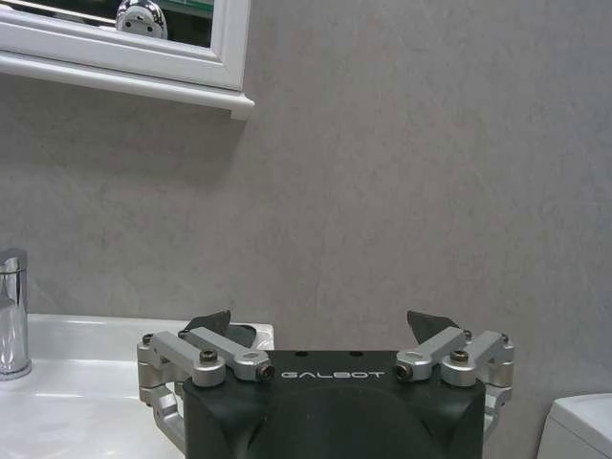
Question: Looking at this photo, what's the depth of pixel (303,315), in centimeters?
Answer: 72.3 cm

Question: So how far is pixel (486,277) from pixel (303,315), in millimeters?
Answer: 398 mm

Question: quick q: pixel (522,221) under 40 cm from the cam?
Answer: Nope

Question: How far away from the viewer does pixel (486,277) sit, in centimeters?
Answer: 78.7 cm

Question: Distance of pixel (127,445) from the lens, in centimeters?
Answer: 50.8 cm

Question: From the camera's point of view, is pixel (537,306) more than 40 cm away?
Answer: Yep

